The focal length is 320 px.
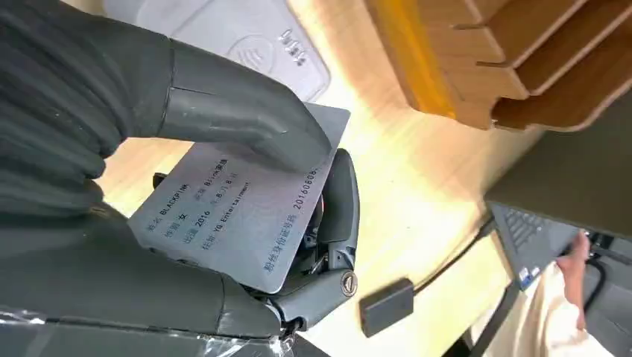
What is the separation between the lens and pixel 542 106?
22.0cm

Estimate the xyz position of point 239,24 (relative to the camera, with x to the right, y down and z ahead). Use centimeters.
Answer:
(-4.7, -9.6, 19.8)

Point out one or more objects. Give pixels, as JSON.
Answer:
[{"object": "card", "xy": [239, 201]}]

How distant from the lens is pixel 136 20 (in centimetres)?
17.3

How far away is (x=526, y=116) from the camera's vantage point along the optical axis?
22.5cm

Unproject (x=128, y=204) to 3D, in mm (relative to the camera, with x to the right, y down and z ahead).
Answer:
(-143, 18, 243)

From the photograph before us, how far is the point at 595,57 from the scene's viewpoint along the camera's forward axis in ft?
0.712

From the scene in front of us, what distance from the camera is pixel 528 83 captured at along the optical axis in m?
0.207

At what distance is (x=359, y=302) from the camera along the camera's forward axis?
1.289 ft

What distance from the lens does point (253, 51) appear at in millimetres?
207

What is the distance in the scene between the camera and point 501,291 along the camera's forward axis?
0.578 metres
